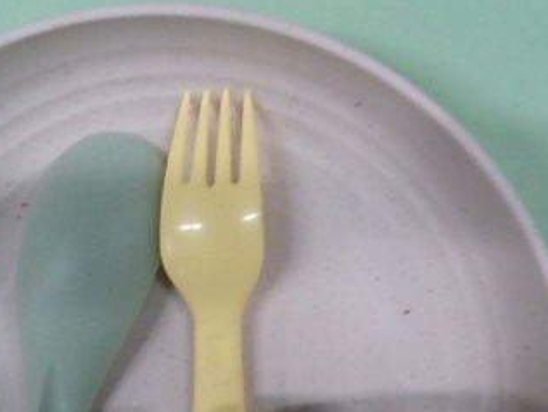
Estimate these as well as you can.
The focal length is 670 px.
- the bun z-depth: no bun in this image
- the sage-green spoon depth estimate: 163 millimeters
- the plate at <417, 305> distance from lens: 170 millimeters
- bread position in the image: bread not visible
